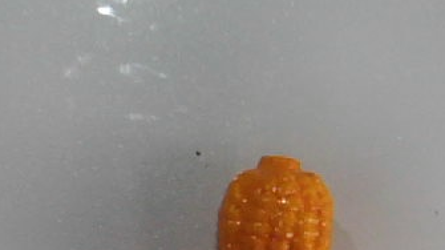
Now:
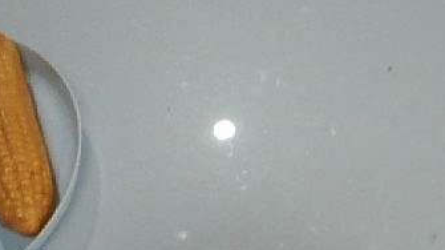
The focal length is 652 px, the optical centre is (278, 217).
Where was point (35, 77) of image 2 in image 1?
out of view
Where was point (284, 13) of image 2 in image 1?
[36, 78]
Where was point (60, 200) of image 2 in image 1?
out of view
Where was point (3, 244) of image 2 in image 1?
out of view
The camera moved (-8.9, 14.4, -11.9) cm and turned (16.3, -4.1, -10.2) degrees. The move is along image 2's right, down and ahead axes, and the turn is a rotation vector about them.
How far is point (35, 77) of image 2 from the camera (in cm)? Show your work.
Same point in image 1: out of view, so can't triangulate
Estimated depth: about 42.6 cm
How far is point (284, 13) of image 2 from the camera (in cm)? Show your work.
Same point in image 1: (36, 78)
Lens distortion: small
With the camera's turn undone = (36, 78) rotated by (-16.3, 4.1, 10.2) degrees = (104, 231)
Shift in y = 231 - 13 = 218 px
Pixels from centre = 231 - 217 = 14 px
Depth = (focal length * move down - pixels from centre * move ahead) / shift = (652 * 14.4 - 14 * (-11.9)) / 218 = (9388.8 - (-166.6)) / 218 = 9555.4 / 218 = 43.8 cm
